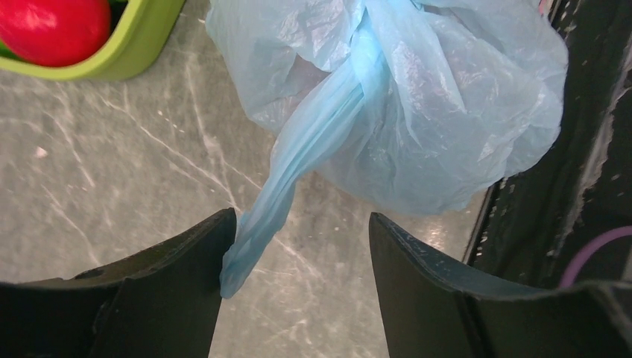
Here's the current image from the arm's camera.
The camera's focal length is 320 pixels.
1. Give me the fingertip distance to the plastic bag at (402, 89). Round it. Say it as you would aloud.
Seven centimetres
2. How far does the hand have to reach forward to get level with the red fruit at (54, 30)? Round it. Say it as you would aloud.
Fifteen centimetres
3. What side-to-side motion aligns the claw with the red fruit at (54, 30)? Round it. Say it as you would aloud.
Eighteen centimetres left
